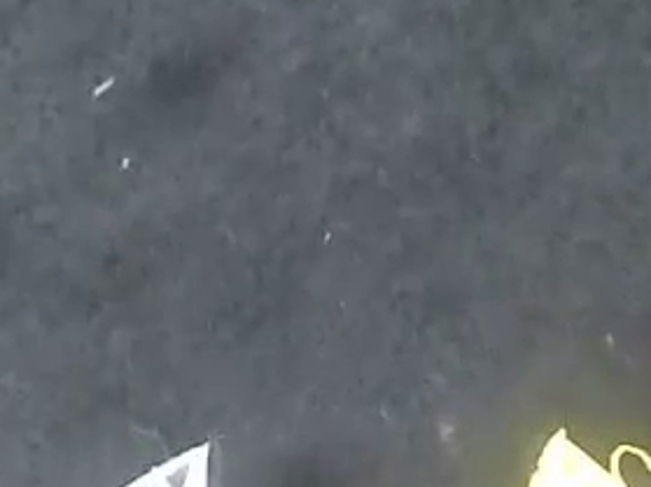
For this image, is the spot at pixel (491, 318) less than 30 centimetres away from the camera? Yep.
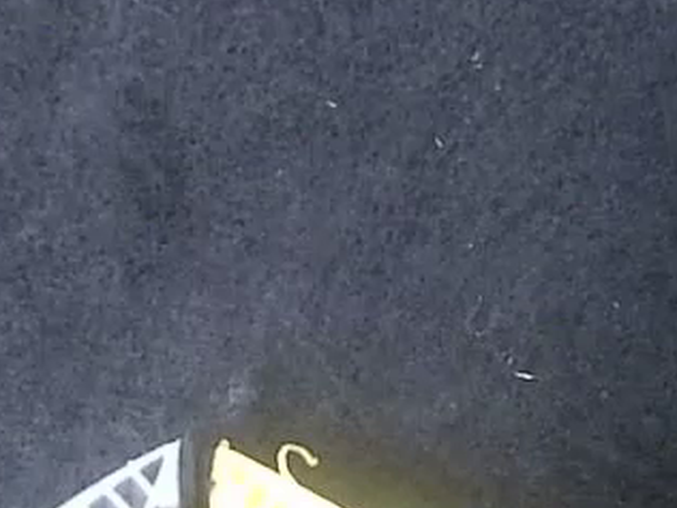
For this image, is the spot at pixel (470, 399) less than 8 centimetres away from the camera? Nope.
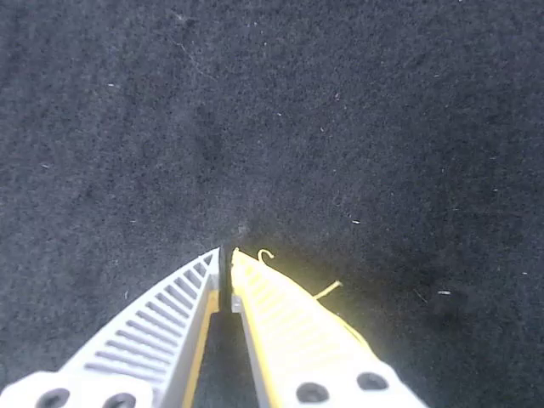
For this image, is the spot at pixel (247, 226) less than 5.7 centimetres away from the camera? Nope.
